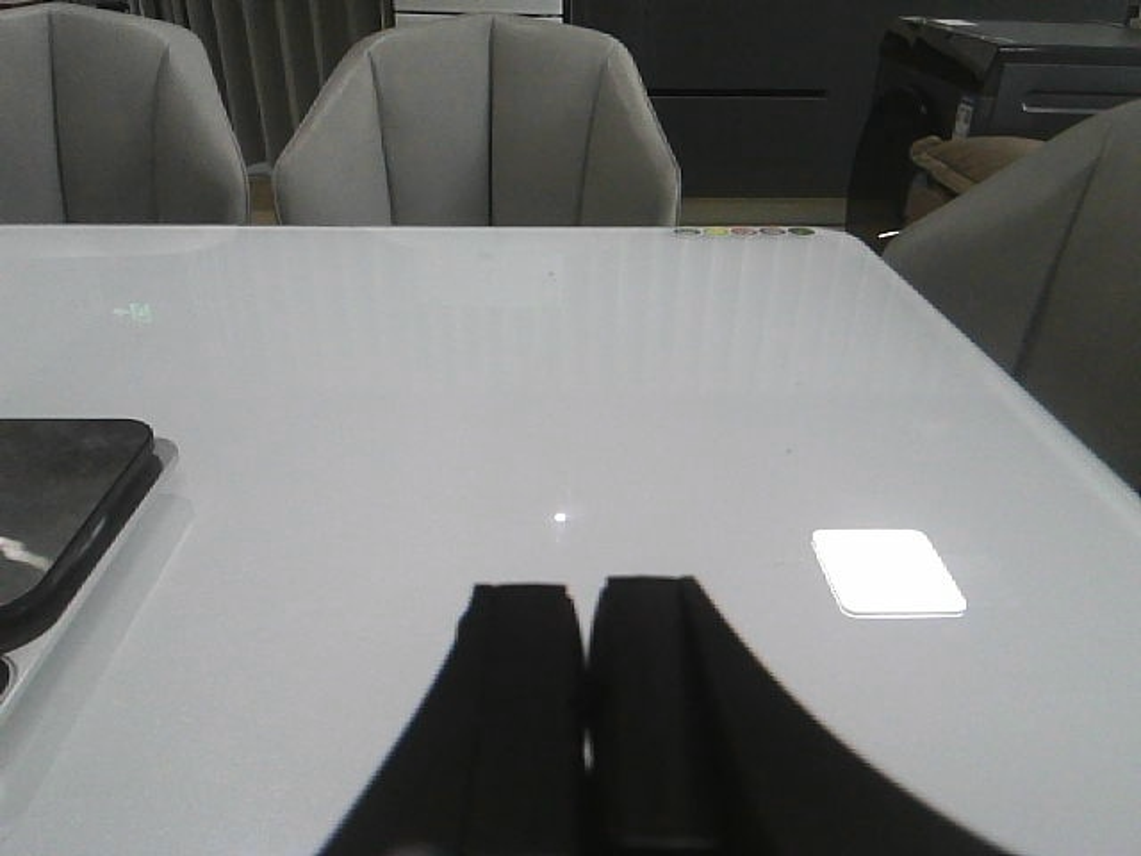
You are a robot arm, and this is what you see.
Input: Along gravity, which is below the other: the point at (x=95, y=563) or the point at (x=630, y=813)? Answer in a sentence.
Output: The point at (x=95, y=563) is lower.
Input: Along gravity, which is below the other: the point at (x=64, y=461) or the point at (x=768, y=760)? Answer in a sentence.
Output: It's the point at (x=64, y=461).
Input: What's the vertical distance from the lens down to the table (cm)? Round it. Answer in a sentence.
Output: It's 26 centimetres up.
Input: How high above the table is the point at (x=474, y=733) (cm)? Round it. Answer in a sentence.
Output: It's 20 centimetres up.
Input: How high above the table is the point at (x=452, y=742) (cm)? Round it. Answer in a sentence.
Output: Its height is 20 centimetres.
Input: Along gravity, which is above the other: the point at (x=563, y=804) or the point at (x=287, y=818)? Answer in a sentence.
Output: It's the point at (x=563, y=804).
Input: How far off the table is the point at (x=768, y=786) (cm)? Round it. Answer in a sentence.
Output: It's 20 centimetres up.
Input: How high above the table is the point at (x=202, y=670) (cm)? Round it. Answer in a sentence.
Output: Its height is 0 centimetres.
